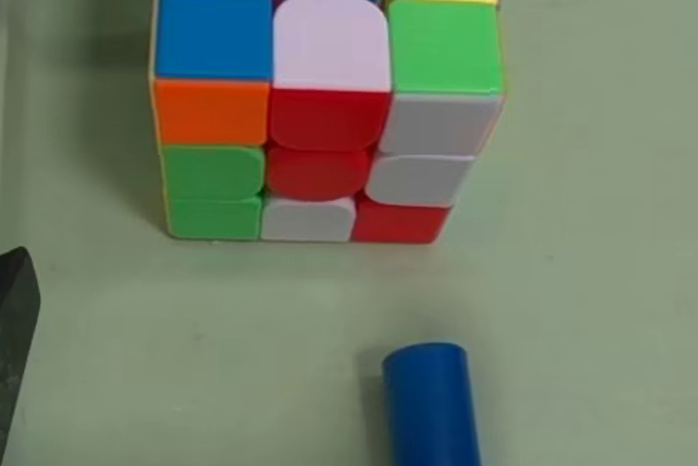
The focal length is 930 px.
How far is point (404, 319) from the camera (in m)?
0.189
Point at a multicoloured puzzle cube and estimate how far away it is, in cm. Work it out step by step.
Pixel: (328, 62)
Edges: (154, 33), (498, 36)
Size in pixels = sqrt((498 - 154)^2 + (36 - 33)^2) = 344 px
Real size ≈ 5.5 cm
Distance from the camera = focal length * real size / size in pixels = 930 * 5.5 / 344 = 14.9 cm
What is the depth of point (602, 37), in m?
0.221
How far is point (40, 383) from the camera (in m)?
0.178
